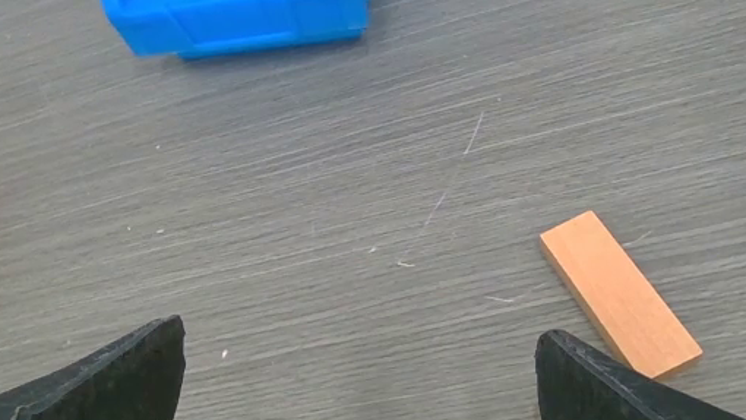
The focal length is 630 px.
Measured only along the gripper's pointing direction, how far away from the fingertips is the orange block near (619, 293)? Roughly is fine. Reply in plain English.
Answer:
To be level with the orange block near (619, 293), the gripper must still advance 7 centimetres.
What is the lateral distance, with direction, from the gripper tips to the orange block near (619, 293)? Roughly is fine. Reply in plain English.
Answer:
Relative to the jaws, the side-to-side position of the orange block near (619, 293) is 10 centimetres right.
